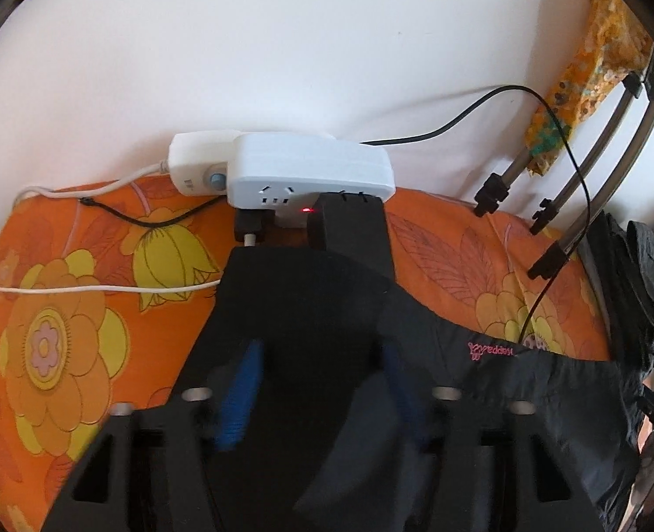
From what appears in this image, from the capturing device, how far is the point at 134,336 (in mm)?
132

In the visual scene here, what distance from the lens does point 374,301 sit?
13.1 cm

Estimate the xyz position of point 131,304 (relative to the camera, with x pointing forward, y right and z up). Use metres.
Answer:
(0.142, -0.127, -0.024)

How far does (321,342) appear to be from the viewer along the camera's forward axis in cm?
12.2

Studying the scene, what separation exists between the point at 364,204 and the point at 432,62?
12.4 centimetres

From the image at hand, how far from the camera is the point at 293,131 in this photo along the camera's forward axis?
0.620 feet

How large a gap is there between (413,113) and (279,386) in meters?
0.205

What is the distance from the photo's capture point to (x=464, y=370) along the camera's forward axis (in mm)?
145

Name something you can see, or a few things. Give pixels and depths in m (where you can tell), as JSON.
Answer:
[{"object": "orange floral bed cover", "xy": [65, 331]}, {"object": "white power strip", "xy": [310, 174], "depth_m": 0.132}, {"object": "pink logo", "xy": [481, 349], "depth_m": 0.156}]

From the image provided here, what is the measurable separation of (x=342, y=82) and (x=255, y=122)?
0.232ft

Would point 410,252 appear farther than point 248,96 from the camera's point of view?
Yes

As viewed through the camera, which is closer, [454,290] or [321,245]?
[321,245]

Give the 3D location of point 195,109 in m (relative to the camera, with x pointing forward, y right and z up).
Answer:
(0.161, -0.098, 0.119)

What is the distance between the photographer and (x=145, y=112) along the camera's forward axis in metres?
0.152

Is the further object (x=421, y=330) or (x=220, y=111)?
(x=220, y=111)

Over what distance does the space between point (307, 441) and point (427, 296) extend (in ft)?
0.429

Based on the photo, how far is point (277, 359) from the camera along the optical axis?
4.52 inches

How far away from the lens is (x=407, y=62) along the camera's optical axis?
0.142 metres
